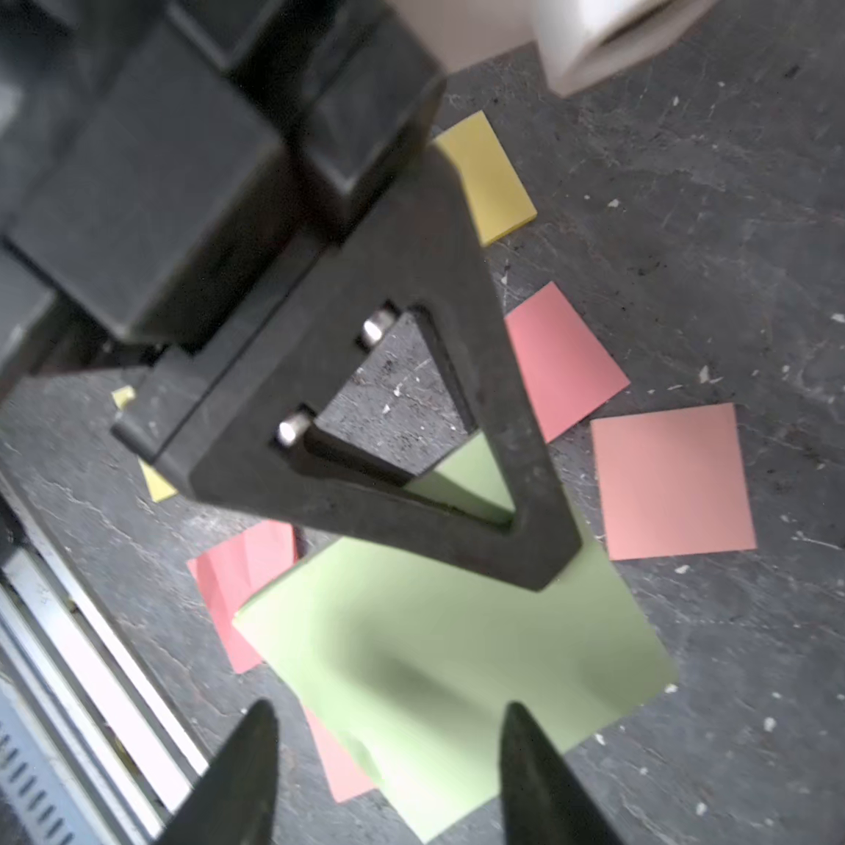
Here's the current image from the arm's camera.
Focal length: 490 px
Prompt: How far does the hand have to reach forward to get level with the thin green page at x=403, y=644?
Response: 2 cm.

